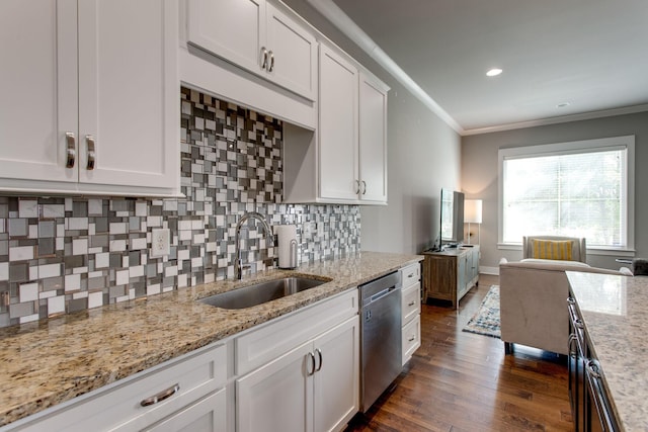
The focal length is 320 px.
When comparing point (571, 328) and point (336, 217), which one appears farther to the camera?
point (336, 217)

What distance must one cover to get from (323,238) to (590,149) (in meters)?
5.48

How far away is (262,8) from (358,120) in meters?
1.08

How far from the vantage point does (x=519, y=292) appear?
2717 millimetres

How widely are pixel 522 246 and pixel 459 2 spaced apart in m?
4.28

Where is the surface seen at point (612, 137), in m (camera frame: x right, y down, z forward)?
(4.72, -1.29, 5.25)

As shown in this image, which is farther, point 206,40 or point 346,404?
point 346,404

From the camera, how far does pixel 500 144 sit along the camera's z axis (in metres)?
6.23

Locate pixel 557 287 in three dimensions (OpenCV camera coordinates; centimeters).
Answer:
(186, 57, 255)

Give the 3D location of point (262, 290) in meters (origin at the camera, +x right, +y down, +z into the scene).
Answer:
(-0.35, 0.42, 1.81)

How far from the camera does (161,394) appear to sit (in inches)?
35.2

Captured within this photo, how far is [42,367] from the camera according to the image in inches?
30.7

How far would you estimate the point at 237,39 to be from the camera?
4.90 feet

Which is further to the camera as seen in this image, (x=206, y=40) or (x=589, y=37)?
(x=589, y=37)

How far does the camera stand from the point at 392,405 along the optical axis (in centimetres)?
212

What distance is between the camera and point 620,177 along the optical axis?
5215 mm

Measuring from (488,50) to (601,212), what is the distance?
4.02m

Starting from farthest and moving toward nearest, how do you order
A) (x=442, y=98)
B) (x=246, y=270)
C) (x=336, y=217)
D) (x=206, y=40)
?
(x=442, y=98)
(x=336, y=217)
(x=246, y=270)
(x=206, y=40)

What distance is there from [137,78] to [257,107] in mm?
595

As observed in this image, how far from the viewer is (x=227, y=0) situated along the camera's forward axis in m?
1.45

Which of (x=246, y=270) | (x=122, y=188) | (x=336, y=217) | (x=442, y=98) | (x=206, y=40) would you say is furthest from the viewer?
(x=442, y=98)

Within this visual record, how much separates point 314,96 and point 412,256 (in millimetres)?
1583

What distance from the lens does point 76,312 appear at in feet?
3.96
